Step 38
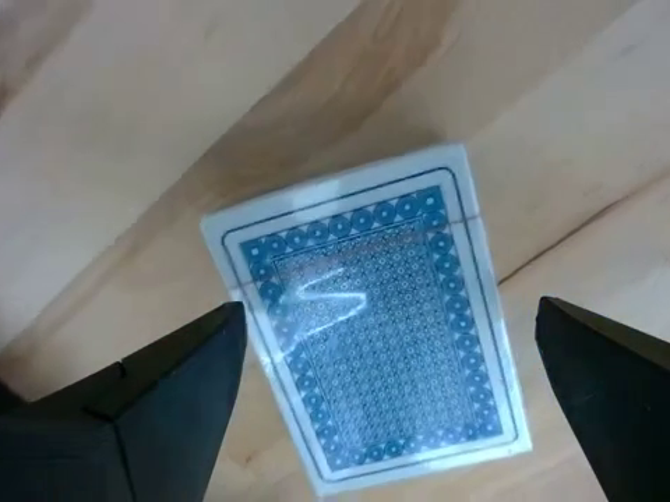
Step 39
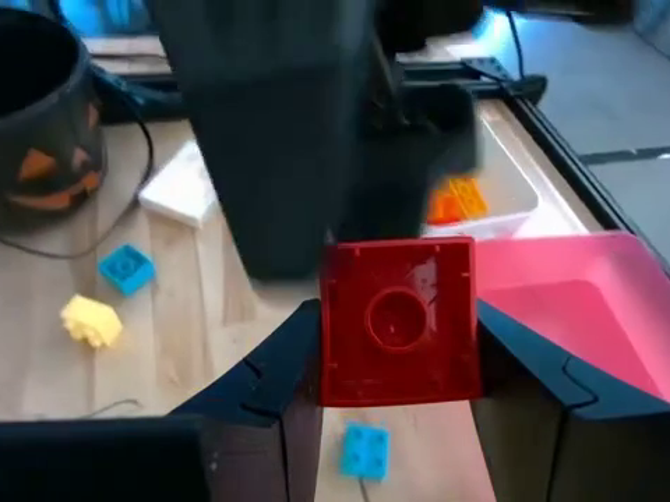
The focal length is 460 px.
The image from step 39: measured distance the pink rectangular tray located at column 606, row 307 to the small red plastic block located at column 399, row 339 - 17.5 inches.
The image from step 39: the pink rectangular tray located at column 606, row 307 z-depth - 18.1 inches.
